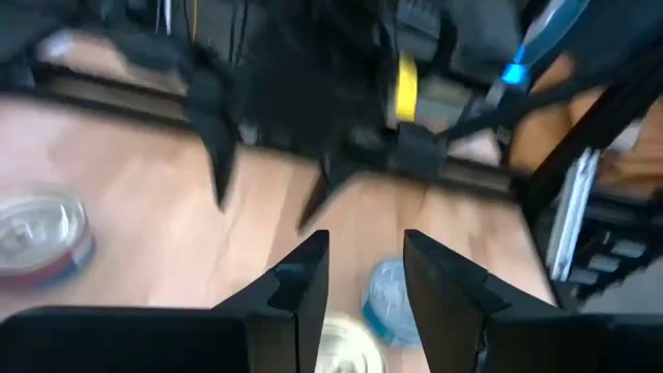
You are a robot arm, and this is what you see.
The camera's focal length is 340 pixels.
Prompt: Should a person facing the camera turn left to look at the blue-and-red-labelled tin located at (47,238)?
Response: no

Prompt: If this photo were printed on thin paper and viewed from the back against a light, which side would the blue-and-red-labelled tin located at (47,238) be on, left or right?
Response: right

